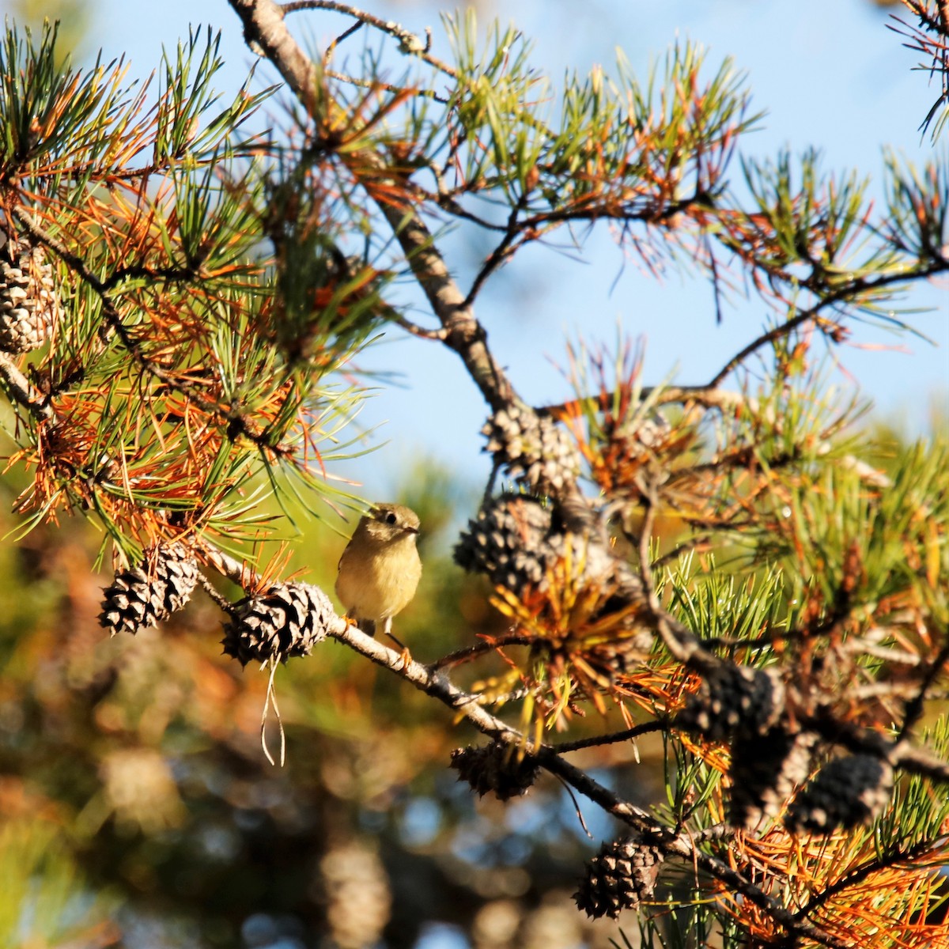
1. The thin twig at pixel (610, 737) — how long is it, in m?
I make the thin twig at pixel (610, 737) about 0.065 m.
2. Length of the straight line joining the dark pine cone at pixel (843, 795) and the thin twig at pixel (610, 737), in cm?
My estimate is 22.4 cm.
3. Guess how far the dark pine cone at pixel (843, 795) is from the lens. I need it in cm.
Estimated at 76.6 cm.
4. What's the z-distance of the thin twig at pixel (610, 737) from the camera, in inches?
Looks like 38.2 in.
